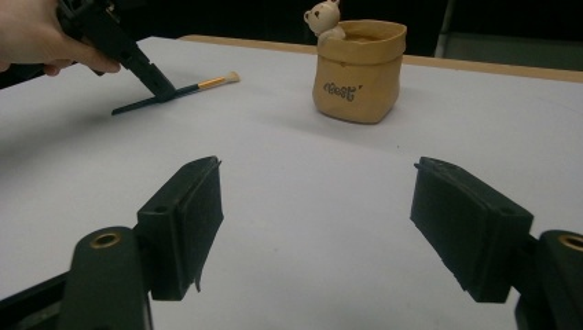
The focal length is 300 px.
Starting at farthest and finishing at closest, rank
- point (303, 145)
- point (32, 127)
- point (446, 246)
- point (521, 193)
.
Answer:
point (32, 127) > point (303, 145) > point (521, 193) > point (446, 246)

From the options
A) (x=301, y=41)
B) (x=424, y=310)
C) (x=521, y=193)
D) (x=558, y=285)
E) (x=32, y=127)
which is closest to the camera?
(x=558, y=285)

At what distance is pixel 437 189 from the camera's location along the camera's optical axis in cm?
8.8

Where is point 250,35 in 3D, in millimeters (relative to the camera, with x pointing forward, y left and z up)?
(1519, 204, 660)

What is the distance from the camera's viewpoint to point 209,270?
17.6 centimetres

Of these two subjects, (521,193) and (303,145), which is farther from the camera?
(303,145)

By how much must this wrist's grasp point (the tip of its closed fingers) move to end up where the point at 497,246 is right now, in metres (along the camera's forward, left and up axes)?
(-0.043, -0.039, -0.013)

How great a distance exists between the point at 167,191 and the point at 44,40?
29.3 centimetres

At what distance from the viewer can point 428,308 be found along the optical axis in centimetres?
14.7

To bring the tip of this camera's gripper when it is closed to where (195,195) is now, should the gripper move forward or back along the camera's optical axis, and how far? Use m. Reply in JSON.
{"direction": "back", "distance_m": 0.036}

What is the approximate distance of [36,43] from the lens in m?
0.26

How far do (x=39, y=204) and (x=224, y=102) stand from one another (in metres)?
0.20

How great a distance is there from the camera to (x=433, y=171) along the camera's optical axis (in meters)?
0.09

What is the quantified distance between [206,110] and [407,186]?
0.23m

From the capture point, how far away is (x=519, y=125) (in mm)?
261

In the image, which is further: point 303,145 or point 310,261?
point 303,145

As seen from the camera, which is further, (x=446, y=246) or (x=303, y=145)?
(x=303, y=145)

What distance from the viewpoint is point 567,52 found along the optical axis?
1.25 m

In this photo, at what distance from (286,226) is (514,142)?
201 mm

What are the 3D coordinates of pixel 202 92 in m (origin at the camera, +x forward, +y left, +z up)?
(0.383, 0.113, 0.092)

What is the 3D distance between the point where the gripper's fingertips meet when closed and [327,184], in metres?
0.11

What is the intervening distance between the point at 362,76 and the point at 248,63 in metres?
0.25

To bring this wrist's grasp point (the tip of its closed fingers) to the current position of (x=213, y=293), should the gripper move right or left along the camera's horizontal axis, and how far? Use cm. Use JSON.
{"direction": "left", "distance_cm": 5.2}

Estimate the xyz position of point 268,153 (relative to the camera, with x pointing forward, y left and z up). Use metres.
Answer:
(0.265, 0.019, 0.010)

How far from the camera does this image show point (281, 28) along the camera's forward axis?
5.081 feet

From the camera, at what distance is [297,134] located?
0.29 metres

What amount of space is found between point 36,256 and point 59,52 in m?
0.19
